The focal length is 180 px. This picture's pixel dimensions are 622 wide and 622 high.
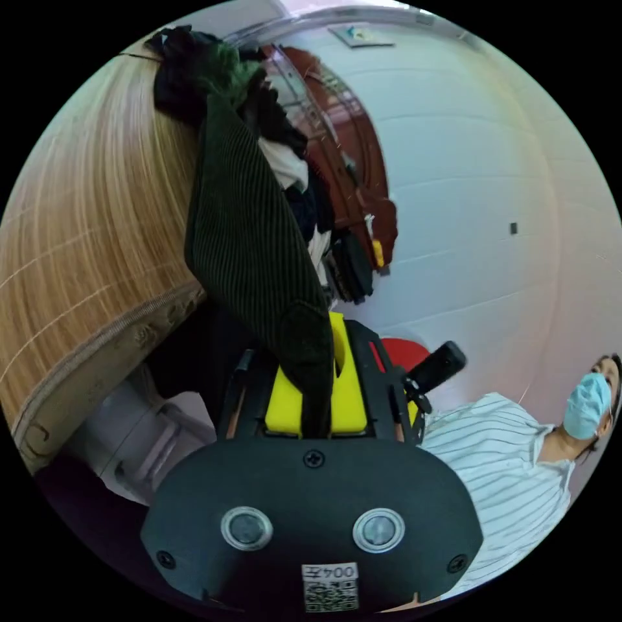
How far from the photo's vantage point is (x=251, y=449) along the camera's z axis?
46mm

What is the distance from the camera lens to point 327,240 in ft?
3.706

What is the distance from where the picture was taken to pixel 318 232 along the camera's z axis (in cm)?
101.1

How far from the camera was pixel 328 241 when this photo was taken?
114.4 centimetres

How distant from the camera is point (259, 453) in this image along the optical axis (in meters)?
0.046

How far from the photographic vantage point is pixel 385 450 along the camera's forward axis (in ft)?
0.151

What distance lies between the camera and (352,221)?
1.243 meters

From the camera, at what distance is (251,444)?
0.048 meters
